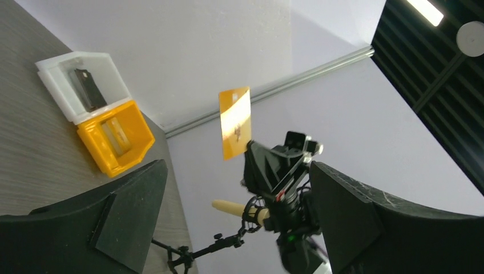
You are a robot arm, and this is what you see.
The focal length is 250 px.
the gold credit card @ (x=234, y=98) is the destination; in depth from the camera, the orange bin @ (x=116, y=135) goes closer
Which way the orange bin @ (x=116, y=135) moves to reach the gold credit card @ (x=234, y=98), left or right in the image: right.
